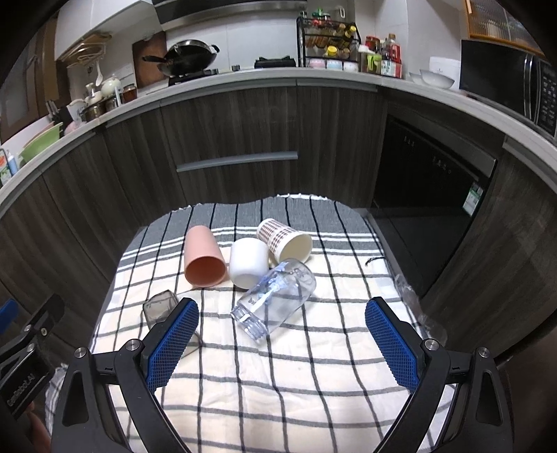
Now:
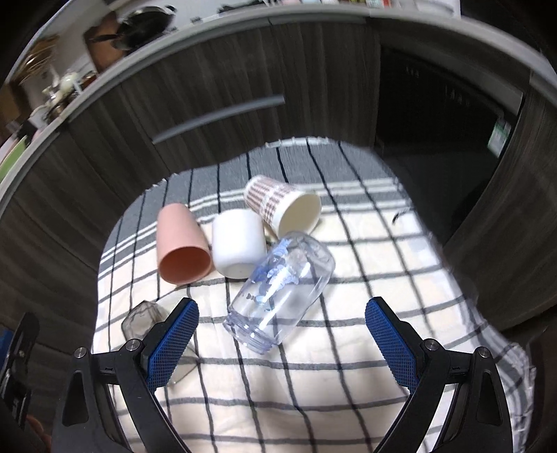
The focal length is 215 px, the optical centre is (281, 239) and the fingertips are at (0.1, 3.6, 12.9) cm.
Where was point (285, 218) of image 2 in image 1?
[286, 249]
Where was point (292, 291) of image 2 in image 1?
[282, 304]
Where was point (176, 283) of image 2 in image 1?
[194, 284]
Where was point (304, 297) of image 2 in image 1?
[290, 308]
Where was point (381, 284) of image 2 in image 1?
[349, 306]
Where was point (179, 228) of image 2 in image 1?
[206, 243]
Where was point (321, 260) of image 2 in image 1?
[306, 282]
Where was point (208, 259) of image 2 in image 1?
[223, 271]
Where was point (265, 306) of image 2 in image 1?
[262, 308]
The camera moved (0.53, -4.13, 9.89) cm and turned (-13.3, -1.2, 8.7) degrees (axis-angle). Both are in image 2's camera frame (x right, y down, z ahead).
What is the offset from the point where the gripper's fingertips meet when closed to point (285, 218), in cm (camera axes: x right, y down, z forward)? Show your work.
Same point in image 1: (286, 249)
Lens distortion: small
Corrected for the turn = (286, 249) rotated by (13.3, 1.2, -8.7) degrees = (288, 198)
Disparity in y = 198 − 218 = -20 px
Pixels from centre = 198 − 239 = -41 px
Depth = (focal length × move down − pixels from centre × move ahead) / disparity = (215 × (-4.13) − (-41) × 9.89) / (-20) = (-887.95 − (-405.49)) / (-20) = -482.46 / (-20) = 24.1 cm
Right of the camera = (x − centre x) × depth / focal length = (285 − 281) × 24.1 / 215 = 0.4 cm
Down from the camera = (y − centre y) × depth / focal length = (218 − 239) × 24.1 / 215 = -2.4 cm
From the fingertips = (right, down, depth) − fingertips = (0.4, -2.4, 24.1) − (0.1, 3.6, 12.9) = (0.3, -6.0, 11.2) cm
If I closed now, would that point be between the fingertips? no
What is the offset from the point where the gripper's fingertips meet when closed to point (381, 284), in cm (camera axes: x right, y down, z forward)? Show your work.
Same point in image 1: (349, 306)
Lens distortion: small
Corrected for the turn = (349, 306) rotated by (13.3, 1.2, -8.7) degrees = (357, 244)
Disparity in y = 244 − 284 = -40 px
Pixels from centre = 244 − 239 = 5 px
Depth = (focal length × move down − pixels from centre × move ahead) / disparity = (215 × (-4.13) − 5 × 9.89) / (-40) = (-887.95 − 49.45) / (-40) = -937.4 / (-40) = 23.4 cm
Right of the camera ≈ 11.9 cm
Down from the camera ≈ 5.4 cm
From the fingertips = (right, down, depth) − fingertips = (11.9, 5.4, 23.4) − (0.1, 3.6, 12.9) = (11.8, 1.8, 10.5) cm
If I closed now, would that point be between the fingertips? no
